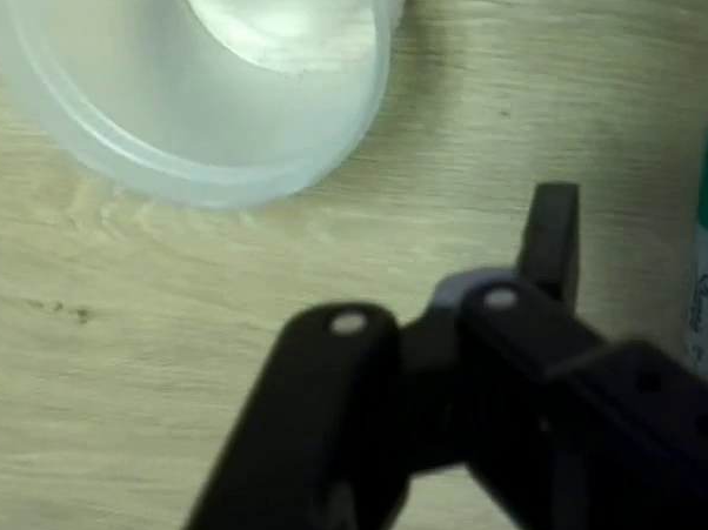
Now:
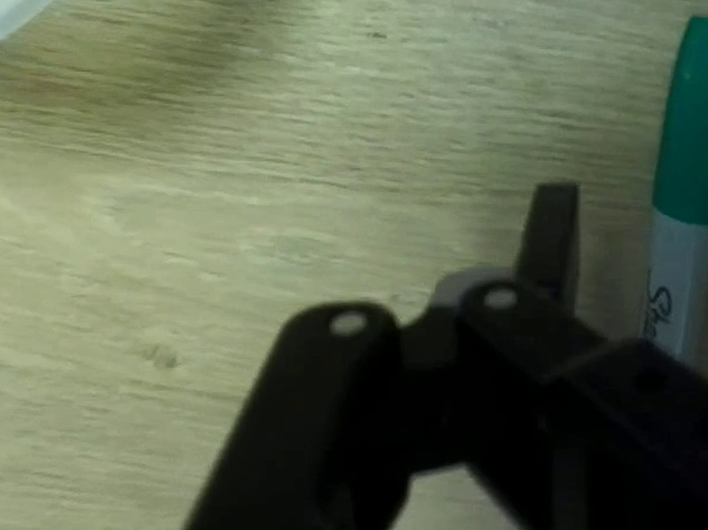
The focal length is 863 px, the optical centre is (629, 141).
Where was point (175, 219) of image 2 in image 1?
[372, 235]
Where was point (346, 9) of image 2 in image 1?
[482, 98]
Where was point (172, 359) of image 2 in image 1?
hidden
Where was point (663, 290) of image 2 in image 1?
[705, 274]
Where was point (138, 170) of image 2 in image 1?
[345, 205]
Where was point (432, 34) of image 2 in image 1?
[542, 112]
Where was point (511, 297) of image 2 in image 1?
on the gripper
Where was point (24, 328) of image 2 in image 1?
[274, 305]
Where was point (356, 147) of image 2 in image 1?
[493, 186]
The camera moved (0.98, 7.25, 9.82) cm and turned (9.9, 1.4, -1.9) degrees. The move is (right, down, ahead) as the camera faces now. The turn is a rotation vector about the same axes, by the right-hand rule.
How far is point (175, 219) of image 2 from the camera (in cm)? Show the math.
Same point in image 1: (372, 235)
Lens distortion: small
Corrected for the turn = (372, 235) rotated by (-9.9, -1.4, 1.9) degrees = (334, 382)
Disparity in y = 382 - 219 = 163 px
Pixels from centre = 382 - 141 = 241 px
Depth = (focal length * move down - pixels from centre * move ahead) / disparity = (863 * 7.25 - 241 * 9.82) / 163 = (6256.75 - 2366.62) / 163 = 3890.13 / 163 = 23.9 cm
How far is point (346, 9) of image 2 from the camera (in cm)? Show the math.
Same point in image 1: (482, 98)
Lens distortion: small
Corrected for the turn = (482, 98) rotated by (-9.9, -1.4, 1.9) degrees = (458, 243)
Disparity in y = 243 - 9 = 234 px
Pixels from centre = 243 - 141 = 102 px
Depth = (focal length * move down - pixels from centre * move ahead) / disparity = (863 * 7.25 - 102 * 9.82) / 234 = (6256.75 - 1001.64) / 234 = 5255.11 / 234 = 22.5 cm
